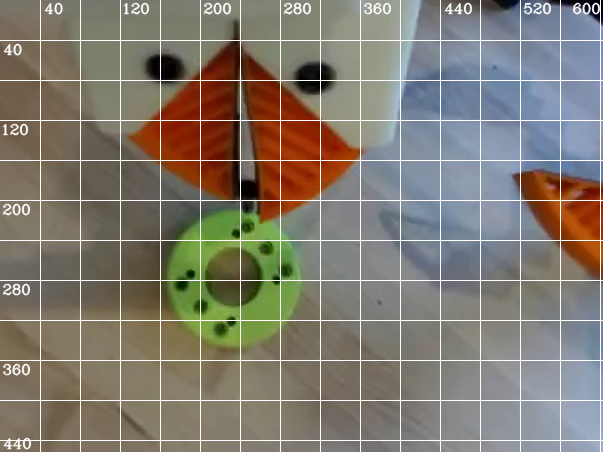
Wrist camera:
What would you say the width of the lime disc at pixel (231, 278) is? Approximately 8.7 cm
